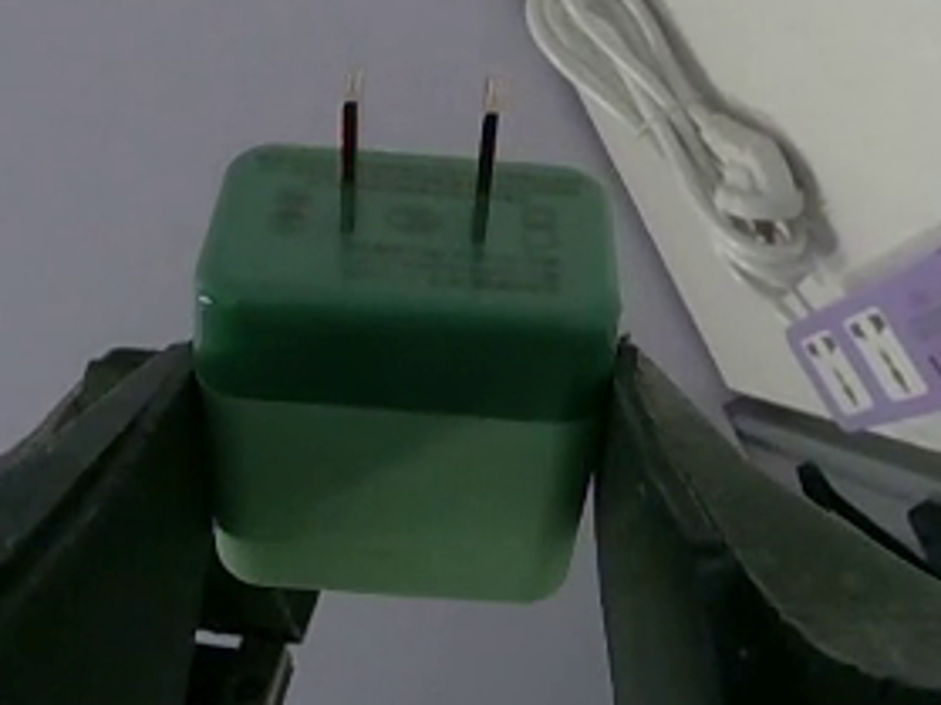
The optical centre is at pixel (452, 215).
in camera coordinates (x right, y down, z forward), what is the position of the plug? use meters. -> -0.005, 0.015, 0.125
